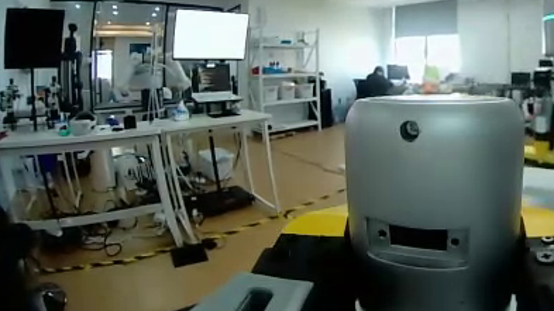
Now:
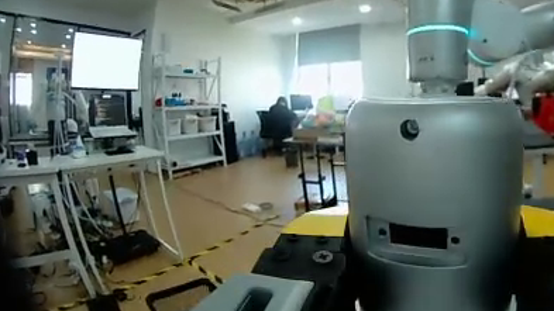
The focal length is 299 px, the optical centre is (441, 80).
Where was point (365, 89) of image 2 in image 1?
[463, 61]
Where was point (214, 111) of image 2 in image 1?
[312, 79]
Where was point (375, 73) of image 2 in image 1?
[473, 46]
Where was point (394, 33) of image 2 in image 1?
[491, 7]
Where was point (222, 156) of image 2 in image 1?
[316, 121]
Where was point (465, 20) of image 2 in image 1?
out of view
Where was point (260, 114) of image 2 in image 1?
[356, 82]
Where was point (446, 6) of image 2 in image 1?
out of view
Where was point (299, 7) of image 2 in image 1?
out of view
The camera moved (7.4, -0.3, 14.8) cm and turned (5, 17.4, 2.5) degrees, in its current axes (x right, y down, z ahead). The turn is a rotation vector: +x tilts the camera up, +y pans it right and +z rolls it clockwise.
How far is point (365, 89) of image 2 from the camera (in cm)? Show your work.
Match in image 1: (463, 61)
Lens distortion: small
Corrected for the turn = (463, 61) rotated by (-5, -17.4, -2.5) degrees = (371, 88)
Disparity in x = 371 - 365 = 6 px, too small to triangulate
Estimated depth: about 505.7 cm
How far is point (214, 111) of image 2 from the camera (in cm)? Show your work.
Match in image 1: (312, 79)
Lens distortion: too large to triangulate
Estimated depth: about 383.0 cm
